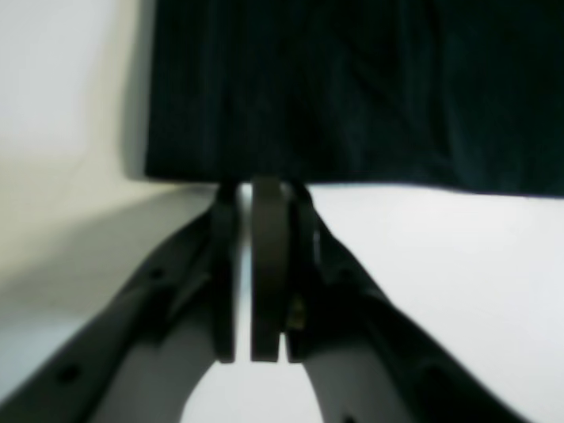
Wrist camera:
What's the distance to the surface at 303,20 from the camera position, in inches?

around 4.9 inches

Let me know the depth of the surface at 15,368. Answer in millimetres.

around 104 millimetres

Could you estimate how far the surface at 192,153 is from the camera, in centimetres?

around 11.5 centimetres

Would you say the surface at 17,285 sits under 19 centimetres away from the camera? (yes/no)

yes

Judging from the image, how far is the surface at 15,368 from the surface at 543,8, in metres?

around 0.191 metres

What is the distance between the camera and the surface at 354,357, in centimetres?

around 7.4 centimetres

